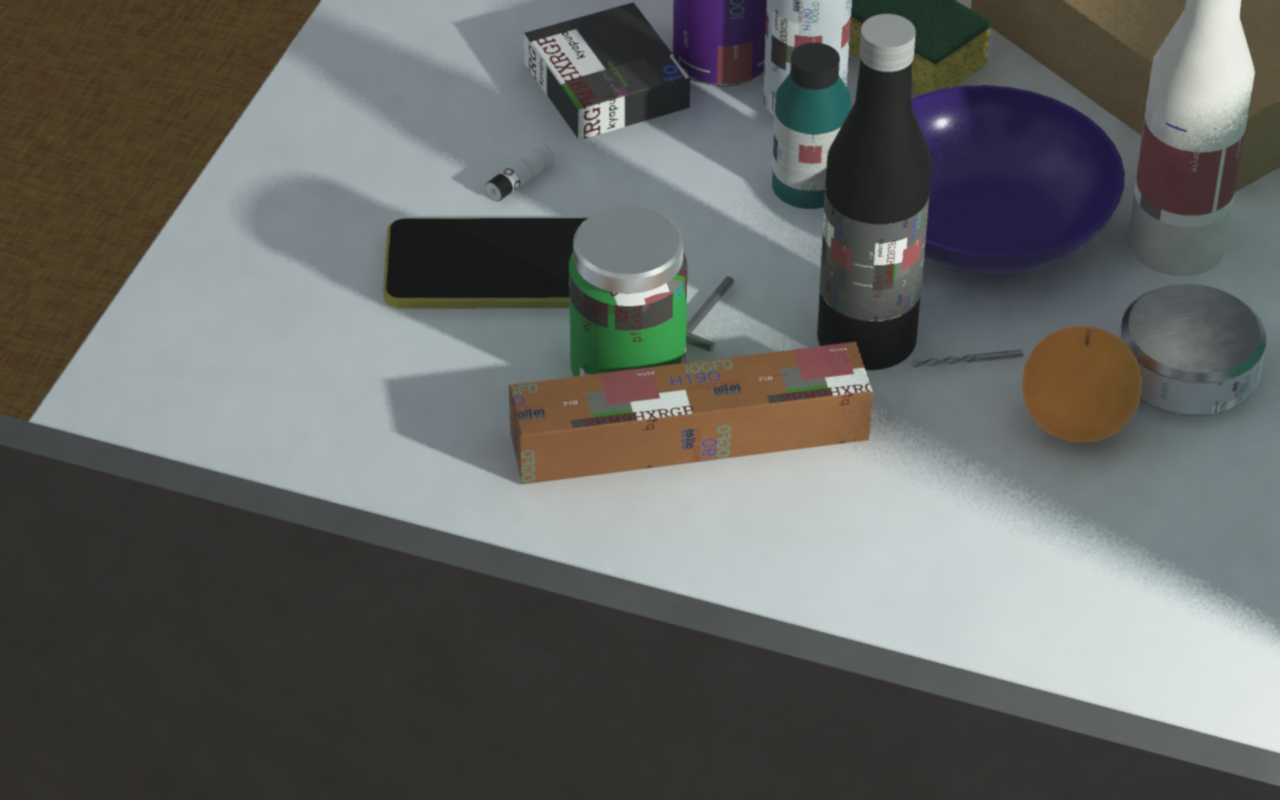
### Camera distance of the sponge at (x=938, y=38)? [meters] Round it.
2.2 m

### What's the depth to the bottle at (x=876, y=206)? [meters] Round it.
1.9 m

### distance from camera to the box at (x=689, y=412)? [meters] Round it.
1.9 m

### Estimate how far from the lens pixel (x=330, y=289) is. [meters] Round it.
2.1 m

